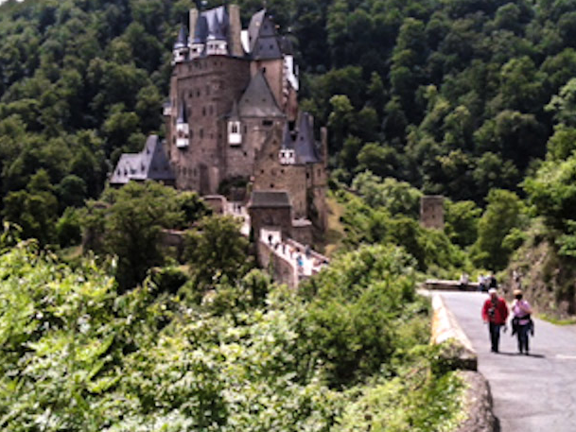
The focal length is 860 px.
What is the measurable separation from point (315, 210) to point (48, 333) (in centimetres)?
5729

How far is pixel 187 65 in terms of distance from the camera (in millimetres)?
73292

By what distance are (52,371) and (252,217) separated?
161 feet

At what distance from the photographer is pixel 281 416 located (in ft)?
27.8

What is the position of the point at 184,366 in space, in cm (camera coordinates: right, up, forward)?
(-98, -144, 824)

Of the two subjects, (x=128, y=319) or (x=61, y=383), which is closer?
(x=61, y=383)

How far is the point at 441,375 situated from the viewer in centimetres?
1101

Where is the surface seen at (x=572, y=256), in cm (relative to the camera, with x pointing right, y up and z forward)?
(745, -106, 2274)

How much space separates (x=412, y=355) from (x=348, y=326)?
6.05 ft

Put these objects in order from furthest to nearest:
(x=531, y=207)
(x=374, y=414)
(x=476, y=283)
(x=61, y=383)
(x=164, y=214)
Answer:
1. (x=164, y=214)
2. (x=476, y=283)
3. (x=531, y=207)
4. (x=374, y=414)
5. (x=61, y=383)

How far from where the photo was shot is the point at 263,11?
75.2 metres

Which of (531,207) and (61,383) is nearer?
(61,383)

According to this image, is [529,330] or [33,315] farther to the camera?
[529,330]

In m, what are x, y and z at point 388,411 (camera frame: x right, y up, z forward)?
(1.31, -2.56, 11.32)

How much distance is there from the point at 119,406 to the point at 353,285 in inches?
604

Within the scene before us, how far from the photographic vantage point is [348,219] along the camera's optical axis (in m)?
68.1

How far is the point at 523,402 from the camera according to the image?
10.9 m

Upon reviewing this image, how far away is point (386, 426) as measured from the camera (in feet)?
34.4

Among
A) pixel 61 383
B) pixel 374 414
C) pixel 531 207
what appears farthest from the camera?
pixel 531 207

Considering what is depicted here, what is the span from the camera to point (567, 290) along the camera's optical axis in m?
22.9

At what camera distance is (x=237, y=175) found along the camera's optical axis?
6852cm

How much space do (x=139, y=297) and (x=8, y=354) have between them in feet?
8.51

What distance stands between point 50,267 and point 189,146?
2403 inches
